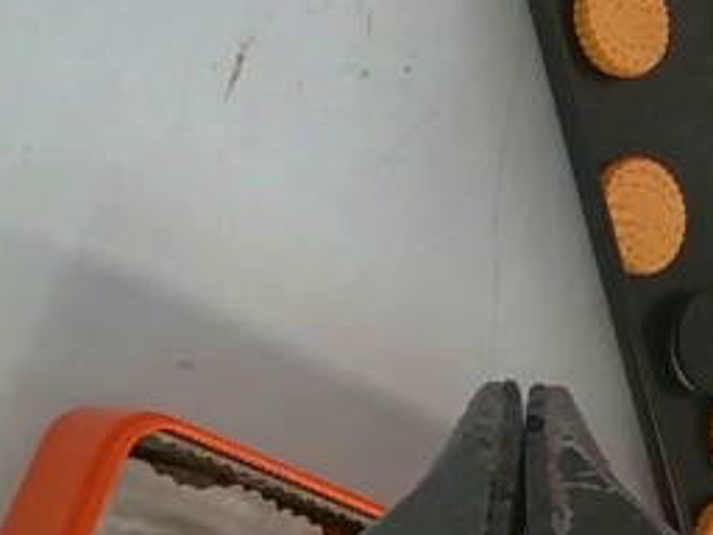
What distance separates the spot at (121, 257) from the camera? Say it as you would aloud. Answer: three hundred eighty-six millimetres
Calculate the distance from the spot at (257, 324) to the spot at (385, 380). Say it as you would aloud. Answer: fifty-three millimetres
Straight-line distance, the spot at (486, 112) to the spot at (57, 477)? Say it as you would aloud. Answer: two hundred thirteen millimetres
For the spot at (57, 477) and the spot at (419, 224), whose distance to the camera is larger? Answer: the spot at (419, 224)
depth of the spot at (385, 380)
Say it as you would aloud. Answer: four hundred thirty millimetres
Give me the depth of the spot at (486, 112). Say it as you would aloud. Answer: four hundred sixty-two millimetres
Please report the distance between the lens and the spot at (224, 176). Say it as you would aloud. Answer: four hundred five millimetres
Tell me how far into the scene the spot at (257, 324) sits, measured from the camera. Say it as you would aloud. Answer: four hundred seven millimetres
